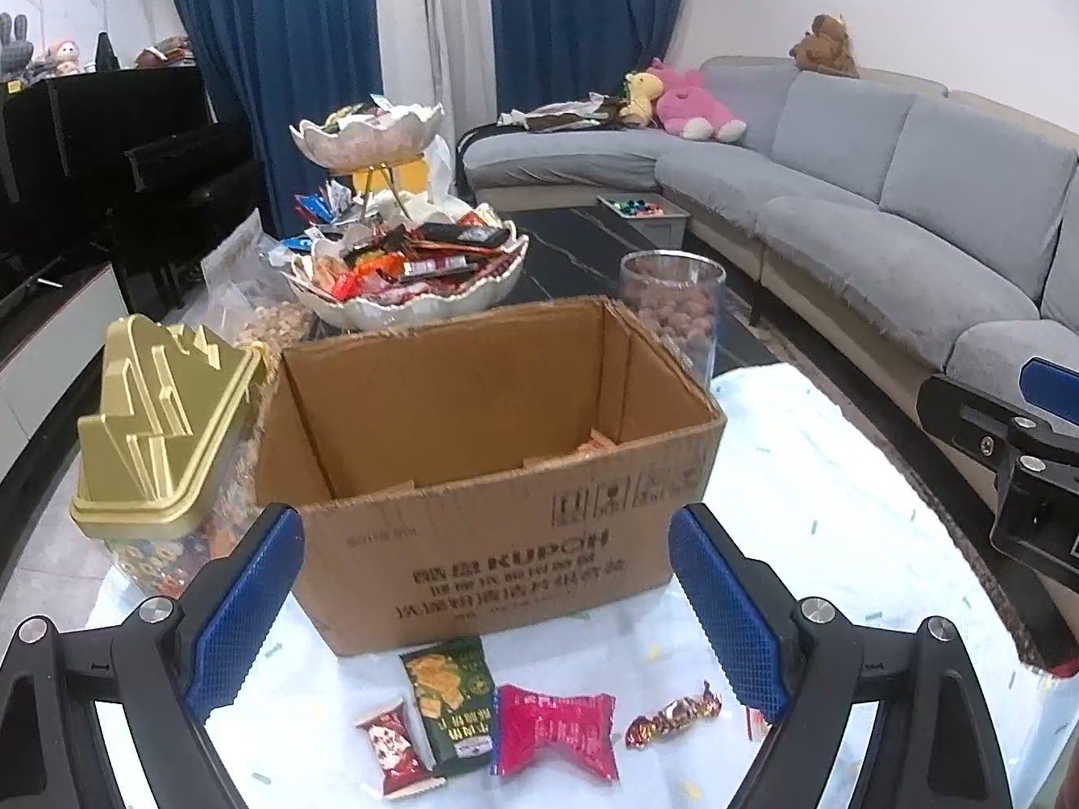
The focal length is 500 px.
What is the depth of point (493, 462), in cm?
39.8
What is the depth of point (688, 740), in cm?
21.2
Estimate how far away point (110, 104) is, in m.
1.318
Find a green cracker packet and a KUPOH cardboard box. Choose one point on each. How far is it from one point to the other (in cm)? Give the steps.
Green cracker packet: at (449, 673), depth ≈ 25.9 cm
KUPOH cardboard box: at (400, 441), depth ≈ 36.8 cm
Difference across the image ≈ 13.6 cm
Depth difference = 36.8 - 25.9 = 10.9 cm
Total distance = sqrt(difference across the image^2 + depth difference^2) = sqrt(13.6^2 + 10.9^2) = 17.4 cm
